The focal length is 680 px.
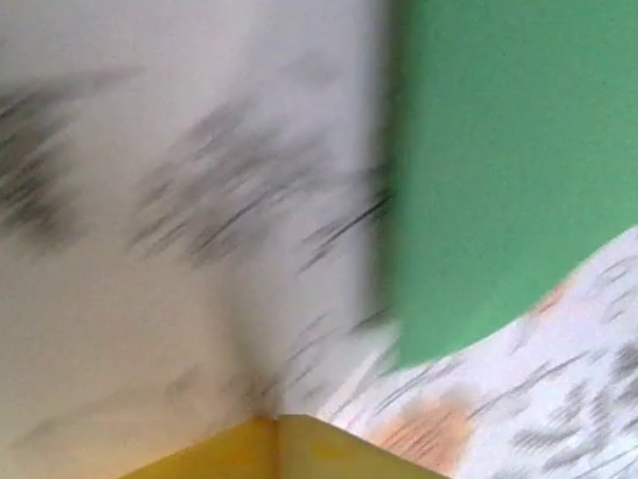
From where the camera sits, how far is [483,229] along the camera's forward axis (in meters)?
0.10

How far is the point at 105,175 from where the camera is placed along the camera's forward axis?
63 millimetres

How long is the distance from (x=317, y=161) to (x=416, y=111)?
0.048ft

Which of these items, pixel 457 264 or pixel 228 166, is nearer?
pixel 228 166

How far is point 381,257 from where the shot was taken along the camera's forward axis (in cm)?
9.2

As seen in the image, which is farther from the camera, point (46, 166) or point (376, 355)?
point (376, 355)

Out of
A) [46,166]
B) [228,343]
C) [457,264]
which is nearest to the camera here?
[46,166]

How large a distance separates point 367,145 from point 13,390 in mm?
47

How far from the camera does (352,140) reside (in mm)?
79

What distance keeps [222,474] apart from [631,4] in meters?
0.08

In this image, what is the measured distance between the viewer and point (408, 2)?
7.5cm

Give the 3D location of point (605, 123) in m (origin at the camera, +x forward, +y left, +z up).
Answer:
(0.109, -0.045, 0.018)

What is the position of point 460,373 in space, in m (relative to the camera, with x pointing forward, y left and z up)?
(0.118, -0.024, -0.022)

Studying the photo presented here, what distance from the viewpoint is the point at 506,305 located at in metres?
0.12

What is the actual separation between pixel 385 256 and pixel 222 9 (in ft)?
0.14

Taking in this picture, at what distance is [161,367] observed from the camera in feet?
0.26

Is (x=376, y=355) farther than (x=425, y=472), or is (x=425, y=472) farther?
(x=376, y=355)

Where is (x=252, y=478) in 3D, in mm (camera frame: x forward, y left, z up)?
(75, 7, -26)

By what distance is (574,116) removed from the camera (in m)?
0.10

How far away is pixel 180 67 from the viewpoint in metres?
0.06

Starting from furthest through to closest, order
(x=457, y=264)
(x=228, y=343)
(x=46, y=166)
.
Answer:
(x=457, y=264) > (x=228, y=343) > (x=46, y=166)

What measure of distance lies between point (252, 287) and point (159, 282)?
0.01m
